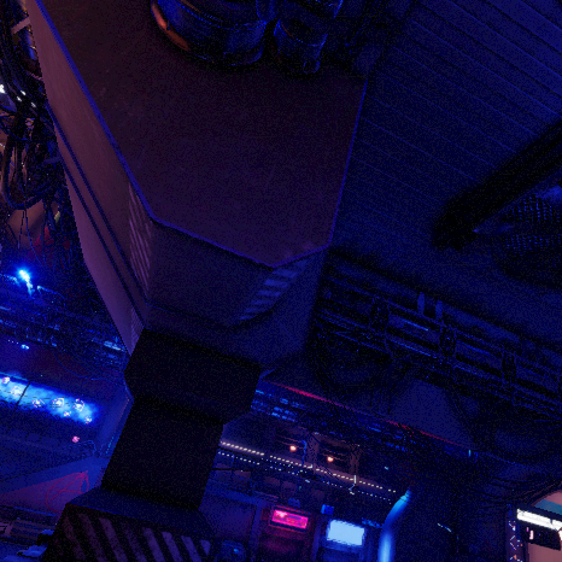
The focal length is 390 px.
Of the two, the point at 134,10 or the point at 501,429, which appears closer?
the point at 134,10

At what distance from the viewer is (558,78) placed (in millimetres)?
7528

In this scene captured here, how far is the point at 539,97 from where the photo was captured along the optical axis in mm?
7868

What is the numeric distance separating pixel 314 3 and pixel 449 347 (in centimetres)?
986

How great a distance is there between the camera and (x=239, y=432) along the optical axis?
37319mm

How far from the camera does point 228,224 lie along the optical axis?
550 cm

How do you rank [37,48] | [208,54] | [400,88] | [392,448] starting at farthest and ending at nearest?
[392,448]
[400,88]
[37,48]
[208,54]

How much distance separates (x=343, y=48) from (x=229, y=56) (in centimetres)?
240

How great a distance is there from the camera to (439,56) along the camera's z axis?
306 inches

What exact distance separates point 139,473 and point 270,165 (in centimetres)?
683

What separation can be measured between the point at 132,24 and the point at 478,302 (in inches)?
515

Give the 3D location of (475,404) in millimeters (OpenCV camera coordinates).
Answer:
(8405, 5372, 15890)

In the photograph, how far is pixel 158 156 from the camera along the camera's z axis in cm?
559

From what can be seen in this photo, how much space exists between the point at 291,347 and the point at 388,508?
38.2 metres

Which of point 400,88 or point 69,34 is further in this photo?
point 400,88

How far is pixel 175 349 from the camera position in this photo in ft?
29.4

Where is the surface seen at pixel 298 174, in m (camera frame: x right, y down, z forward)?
(0.29, -1.67, 6.37)

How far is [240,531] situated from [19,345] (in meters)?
29.9

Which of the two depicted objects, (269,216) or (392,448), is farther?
(392,448)

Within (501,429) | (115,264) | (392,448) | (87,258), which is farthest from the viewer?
(392,448)

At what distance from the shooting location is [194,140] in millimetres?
5931

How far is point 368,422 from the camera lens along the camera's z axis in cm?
2869

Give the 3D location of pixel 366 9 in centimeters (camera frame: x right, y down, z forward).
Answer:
(140, -437, 671)
